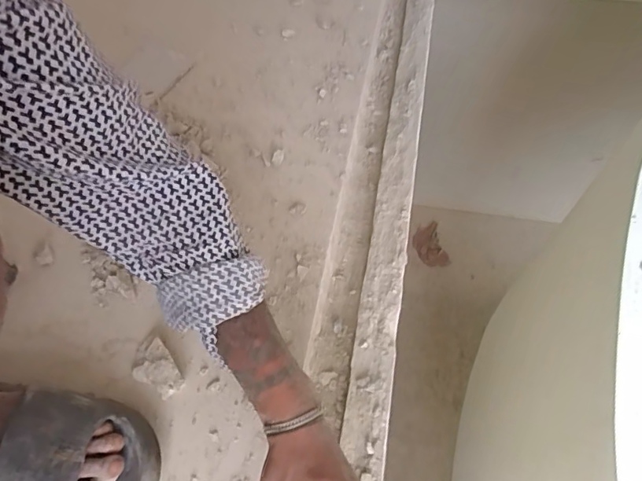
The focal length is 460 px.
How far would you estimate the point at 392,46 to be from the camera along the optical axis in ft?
3.015

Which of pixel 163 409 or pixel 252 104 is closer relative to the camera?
pixel 163 409

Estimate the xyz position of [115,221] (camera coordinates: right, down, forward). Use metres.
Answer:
(-0.159, -0.015, 0.355)

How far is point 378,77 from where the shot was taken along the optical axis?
88.8 centimetres

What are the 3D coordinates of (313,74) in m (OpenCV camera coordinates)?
(-0.013, -0.283, 0.780)

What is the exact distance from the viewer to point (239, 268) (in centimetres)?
36.7

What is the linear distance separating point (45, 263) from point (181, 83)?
0.371 meters

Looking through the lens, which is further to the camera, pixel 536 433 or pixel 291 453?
pixel 536 433

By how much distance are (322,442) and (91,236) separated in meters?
0.238

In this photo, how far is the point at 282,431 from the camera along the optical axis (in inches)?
14.28

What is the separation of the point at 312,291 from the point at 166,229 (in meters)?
0.234

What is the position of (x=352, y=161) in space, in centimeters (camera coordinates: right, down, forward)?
(5.2, -12.9, 75.1)

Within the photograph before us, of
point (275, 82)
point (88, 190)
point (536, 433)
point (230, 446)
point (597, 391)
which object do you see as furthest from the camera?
point (536, 433)

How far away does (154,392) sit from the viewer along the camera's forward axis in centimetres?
49.9

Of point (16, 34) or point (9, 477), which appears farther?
point (9, 477)

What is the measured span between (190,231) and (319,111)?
0.436m

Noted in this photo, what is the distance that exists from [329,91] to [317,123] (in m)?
0.081

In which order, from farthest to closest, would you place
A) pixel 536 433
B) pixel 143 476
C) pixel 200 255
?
pixel 536 433
pixel 143 476
pixel 200 255

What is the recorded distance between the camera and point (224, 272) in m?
0.363

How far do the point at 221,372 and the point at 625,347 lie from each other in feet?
2.721

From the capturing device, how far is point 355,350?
0.565 meters

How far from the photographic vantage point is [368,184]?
0.736m

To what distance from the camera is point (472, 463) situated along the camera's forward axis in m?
1.417
